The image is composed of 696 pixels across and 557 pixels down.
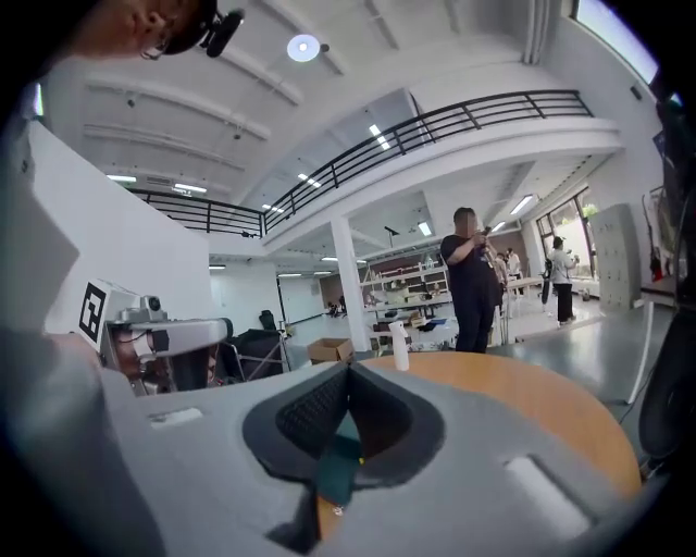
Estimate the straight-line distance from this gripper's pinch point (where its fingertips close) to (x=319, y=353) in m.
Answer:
2.560

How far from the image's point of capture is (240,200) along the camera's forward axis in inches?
181.24

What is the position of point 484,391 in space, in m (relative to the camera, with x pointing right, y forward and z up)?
(0.382, 0.336, -0.319)

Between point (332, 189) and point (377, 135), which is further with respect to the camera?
point (332, 189)

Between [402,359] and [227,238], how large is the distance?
13.425 feet

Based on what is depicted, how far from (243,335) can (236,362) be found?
81.2cm

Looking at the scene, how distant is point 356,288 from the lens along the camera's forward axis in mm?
2620

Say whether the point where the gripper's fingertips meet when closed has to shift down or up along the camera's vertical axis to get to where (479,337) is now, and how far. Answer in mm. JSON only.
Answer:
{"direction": "down", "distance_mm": 480}

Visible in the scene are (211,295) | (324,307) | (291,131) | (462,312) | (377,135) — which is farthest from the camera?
(324,307)

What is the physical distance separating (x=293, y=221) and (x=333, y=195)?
1.055m

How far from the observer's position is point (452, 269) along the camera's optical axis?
1.325m

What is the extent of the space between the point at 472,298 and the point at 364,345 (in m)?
1.859

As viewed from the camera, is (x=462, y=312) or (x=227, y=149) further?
(x=227, y=149)

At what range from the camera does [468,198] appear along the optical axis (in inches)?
110.75

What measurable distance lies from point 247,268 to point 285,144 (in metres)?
3.613

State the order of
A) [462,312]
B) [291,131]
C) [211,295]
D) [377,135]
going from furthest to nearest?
[291,131]
[377,135]
[211,295]
[462,312]

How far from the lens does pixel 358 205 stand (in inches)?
95.19

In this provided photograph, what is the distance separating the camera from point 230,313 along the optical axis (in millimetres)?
3777

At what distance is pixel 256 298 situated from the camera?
454.5cm

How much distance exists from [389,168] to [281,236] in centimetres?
262.8

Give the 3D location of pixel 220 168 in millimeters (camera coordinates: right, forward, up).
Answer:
(-4211, 3880, 3610)

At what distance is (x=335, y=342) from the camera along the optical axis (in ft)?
9.026

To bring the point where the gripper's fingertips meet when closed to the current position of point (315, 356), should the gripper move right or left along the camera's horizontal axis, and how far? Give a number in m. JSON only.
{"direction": "left", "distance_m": 0.534}

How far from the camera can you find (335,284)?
6.490m

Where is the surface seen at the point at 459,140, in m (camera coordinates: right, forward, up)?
(1.400, 1.502, 1.783)

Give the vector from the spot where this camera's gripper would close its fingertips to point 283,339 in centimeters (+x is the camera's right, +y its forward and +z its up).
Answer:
(-65.6, 140.0, -54.5)

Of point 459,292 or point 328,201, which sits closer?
point 459,292
